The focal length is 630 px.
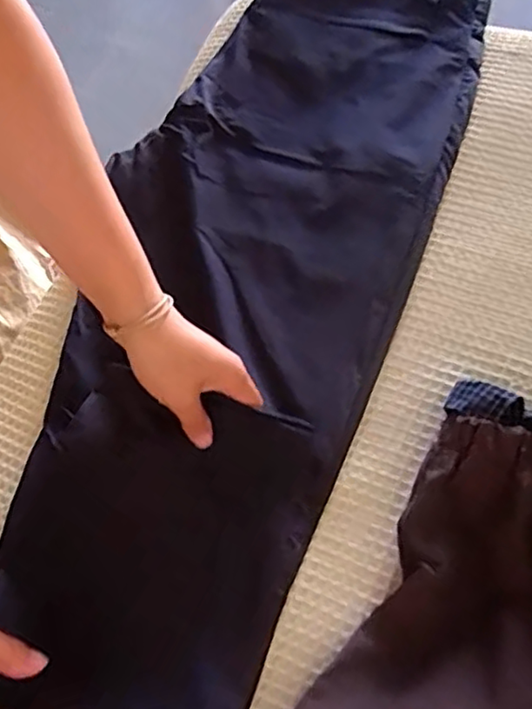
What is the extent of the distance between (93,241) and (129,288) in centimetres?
3.4

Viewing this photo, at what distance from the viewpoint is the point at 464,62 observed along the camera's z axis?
22.85 inches

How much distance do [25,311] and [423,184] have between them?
44.4cm

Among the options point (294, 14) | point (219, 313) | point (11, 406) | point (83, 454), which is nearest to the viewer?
point (83, 454)

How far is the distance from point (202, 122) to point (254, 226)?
0.11 m

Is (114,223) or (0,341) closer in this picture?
(114,223)

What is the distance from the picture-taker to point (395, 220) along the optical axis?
1.686 ft

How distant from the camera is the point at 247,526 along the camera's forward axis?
423 millimetres

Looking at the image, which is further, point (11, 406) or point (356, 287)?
point (11, 406)

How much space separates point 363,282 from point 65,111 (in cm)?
25.5

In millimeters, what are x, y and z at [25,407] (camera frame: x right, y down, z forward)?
(-269, 57, 680)

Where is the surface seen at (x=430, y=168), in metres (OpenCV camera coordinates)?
(0.133, -0.154, 0.528)

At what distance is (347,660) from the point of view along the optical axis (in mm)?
396

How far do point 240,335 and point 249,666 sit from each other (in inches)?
8.86

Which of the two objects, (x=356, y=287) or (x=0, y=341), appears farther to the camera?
(x=0, y=341)

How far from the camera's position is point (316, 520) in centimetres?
43.7

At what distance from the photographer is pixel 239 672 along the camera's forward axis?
1.278ft

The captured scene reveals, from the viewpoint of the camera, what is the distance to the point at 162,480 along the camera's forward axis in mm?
424

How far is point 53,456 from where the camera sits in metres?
0.45

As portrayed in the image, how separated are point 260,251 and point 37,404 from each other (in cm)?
32.7

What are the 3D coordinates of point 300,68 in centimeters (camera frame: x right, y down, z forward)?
(3.0, -26.9, 58.8)

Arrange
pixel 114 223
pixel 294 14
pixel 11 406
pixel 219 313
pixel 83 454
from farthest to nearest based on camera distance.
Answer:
pixel 11 406 → pixel 294 14 → pixel 219 313 → pixel 83 454 → pixel 114 223

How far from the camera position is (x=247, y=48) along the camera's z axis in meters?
0.59
